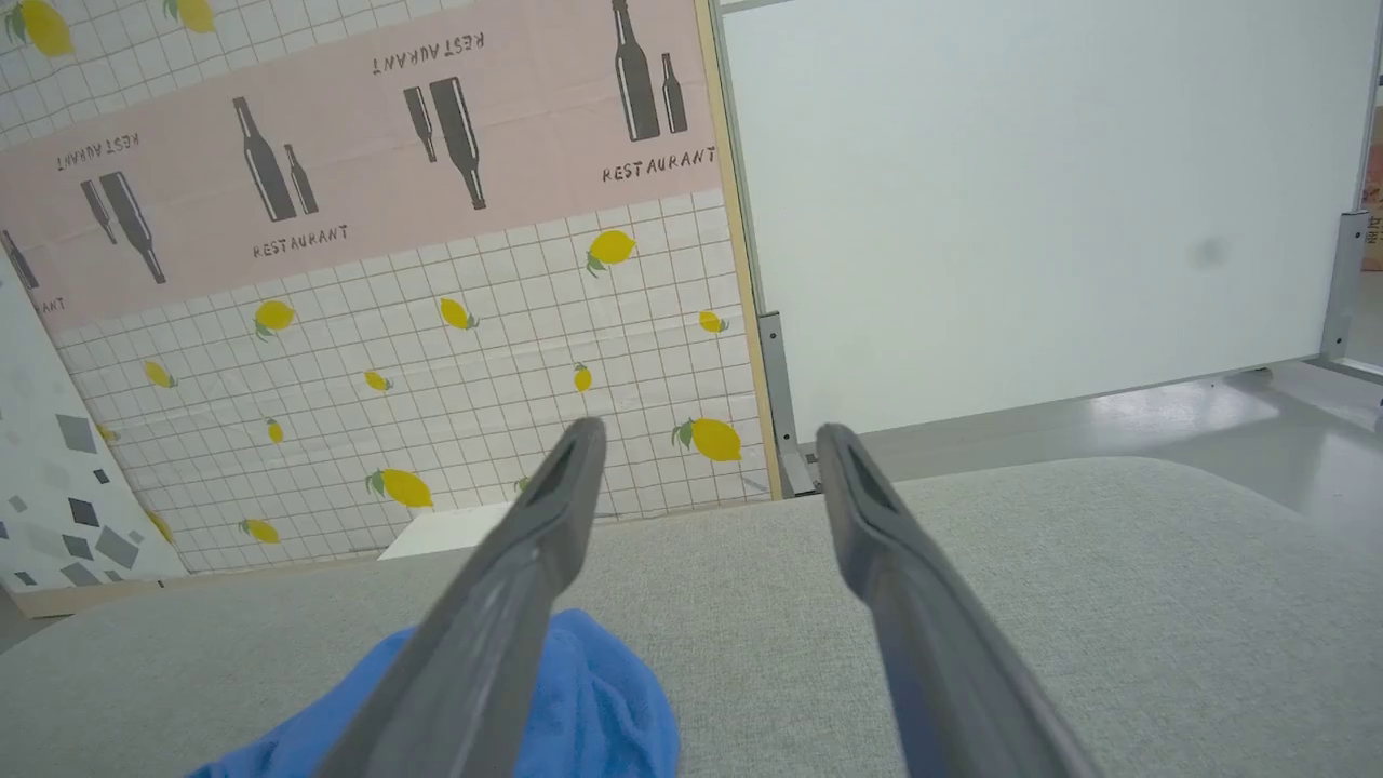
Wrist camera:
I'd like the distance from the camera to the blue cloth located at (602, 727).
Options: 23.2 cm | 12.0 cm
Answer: 23.2 cm
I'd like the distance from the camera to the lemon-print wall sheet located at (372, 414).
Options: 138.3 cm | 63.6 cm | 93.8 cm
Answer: 93.8 cm
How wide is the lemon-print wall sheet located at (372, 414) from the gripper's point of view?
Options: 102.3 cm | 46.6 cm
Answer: 46.6 cm
